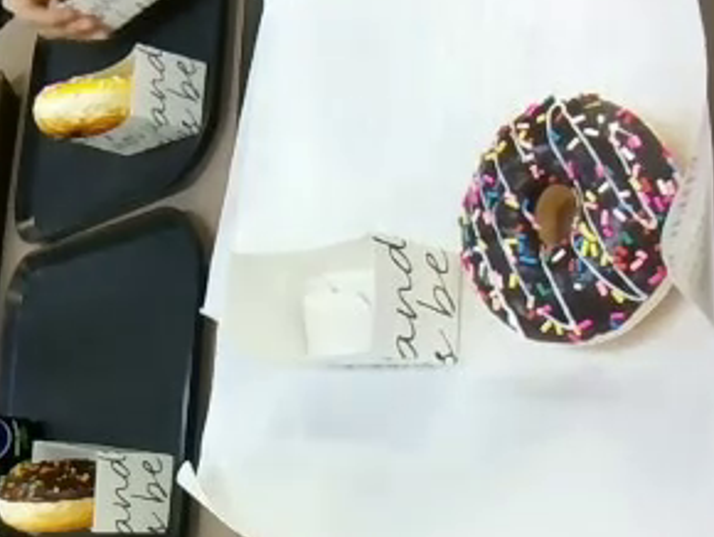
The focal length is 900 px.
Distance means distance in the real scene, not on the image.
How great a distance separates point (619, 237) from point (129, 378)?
0.386m

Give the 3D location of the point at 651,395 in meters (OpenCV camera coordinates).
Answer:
(0.109, 0.044, 0.317)

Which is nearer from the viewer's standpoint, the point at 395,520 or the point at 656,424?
the point at 656,424

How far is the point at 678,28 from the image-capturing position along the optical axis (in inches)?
12.87

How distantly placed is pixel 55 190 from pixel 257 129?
1.030 ft

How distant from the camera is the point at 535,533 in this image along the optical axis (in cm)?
34.4

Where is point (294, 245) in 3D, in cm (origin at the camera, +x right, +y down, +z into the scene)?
(-3.2, -1.2, 46.4)

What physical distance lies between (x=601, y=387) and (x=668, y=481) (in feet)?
0.146

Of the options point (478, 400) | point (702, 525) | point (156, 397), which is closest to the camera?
point (702, 525)

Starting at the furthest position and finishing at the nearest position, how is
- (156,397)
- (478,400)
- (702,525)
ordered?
1. (156,397)
2. (478,400)
3. (702,525)

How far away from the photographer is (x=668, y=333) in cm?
31.5

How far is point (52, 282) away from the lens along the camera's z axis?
0.718 meters

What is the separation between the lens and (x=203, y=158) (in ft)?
1.890

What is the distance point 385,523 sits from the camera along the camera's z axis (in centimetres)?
40.1

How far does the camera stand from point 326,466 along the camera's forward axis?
1.420 feet

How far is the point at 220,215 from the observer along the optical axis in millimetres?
545

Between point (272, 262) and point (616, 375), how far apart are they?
0.195 m

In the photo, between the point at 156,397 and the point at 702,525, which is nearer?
the point at 702,525

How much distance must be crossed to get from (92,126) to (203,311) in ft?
0.533

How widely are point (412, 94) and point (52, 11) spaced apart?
0.315 meters

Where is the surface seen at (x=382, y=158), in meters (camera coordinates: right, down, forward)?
(0.013, -0.053, 0.434)

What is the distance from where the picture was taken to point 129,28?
2.250ft

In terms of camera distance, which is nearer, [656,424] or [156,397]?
[656,424]
